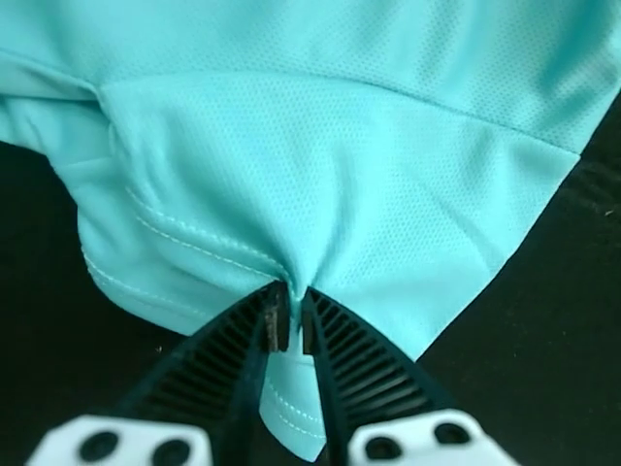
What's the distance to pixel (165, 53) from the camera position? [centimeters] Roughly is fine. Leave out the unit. 11
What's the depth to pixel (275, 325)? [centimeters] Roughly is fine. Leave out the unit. 12
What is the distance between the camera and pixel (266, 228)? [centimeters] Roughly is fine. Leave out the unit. 12
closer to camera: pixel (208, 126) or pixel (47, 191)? pixel (208, 126)
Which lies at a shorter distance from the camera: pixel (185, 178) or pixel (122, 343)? pixel (185, 178)
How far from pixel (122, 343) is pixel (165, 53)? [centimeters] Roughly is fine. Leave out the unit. 10
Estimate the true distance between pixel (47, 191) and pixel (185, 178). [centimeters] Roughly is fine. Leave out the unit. 5
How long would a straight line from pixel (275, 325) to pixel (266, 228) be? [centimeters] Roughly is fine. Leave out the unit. 3
